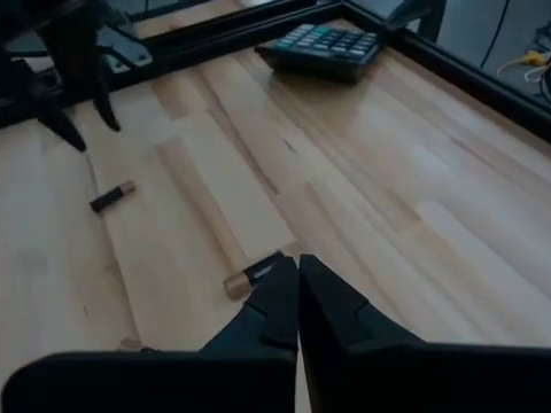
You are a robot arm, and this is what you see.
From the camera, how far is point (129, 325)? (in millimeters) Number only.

255

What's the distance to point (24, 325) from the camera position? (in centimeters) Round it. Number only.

26

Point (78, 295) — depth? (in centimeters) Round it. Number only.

27

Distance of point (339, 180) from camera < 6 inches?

No.

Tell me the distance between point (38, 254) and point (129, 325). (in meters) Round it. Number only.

0.11

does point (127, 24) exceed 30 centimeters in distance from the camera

Yes.

